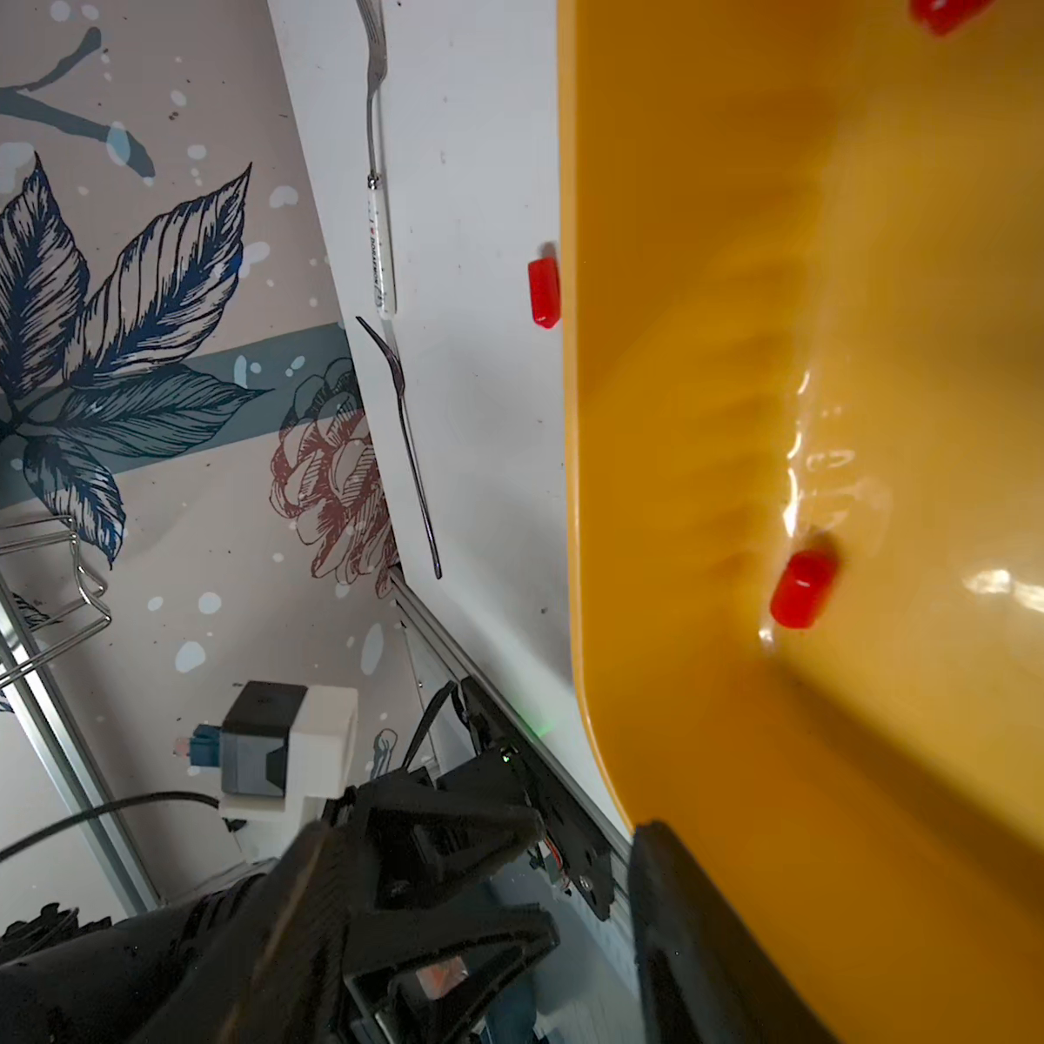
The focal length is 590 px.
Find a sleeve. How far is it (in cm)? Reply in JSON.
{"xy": [806, 587], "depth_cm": 15.6}
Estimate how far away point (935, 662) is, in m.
0.138
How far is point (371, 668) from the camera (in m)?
0.745
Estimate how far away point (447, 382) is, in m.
0.357
